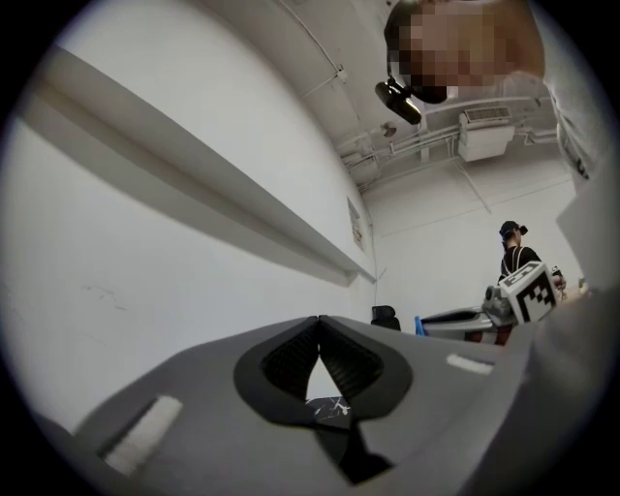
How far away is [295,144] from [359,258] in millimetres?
986

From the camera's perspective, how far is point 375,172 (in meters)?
1.999

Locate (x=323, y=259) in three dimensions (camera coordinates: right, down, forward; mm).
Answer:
(78, 85, 1013)

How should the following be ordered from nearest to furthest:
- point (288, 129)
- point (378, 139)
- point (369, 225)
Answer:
point (288, 129)
point (378, 139)
point (369, 225)

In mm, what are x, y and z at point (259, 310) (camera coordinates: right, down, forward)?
(-200, 241, 511)

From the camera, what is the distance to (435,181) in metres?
1.701

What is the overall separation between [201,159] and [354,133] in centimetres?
187.1

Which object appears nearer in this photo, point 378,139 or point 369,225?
point 378,139

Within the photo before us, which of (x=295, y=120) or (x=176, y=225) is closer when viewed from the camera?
(x=176, y=225)

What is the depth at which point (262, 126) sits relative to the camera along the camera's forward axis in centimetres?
50.6

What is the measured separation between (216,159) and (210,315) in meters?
0.455

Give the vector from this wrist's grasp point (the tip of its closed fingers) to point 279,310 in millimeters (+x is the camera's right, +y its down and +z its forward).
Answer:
(-147, 220, 481)

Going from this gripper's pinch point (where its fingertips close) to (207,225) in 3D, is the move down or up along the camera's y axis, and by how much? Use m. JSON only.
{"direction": "up", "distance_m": 0.126}

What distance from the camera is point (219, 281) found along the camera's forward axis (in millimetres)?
417

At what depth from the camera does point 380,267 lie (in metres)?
1.813

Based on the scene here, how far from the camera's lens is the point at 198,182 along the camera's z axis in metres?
0.406

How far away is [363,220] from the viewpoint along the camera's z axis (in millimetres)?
1842

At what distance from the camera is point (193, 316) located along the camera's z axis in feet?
1.049

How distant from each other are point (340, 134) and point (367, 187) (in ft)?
3.193

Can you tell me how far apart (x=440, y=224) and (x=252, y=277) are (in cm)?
219.2

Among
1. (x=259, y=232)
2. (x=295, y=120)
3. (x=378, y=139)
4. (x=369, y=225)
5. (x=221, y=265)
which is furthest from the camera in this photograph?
(x=369, y=225)

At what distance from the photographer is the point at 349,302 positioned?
1.208 m

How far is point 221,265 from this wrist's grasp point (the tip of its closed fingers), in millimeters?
448

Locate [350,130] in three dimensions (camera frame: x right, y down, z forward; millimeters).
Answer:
(473, -1445, 1492)

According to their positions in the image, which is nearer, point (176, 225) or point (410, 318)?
point (176, 225)

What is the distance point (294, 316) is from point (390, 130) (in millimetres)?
1952

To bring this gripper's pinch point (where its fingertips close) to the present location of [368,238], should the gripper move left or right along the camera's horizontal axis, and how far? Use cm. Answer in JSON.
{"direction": "right", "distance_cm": 72.4}
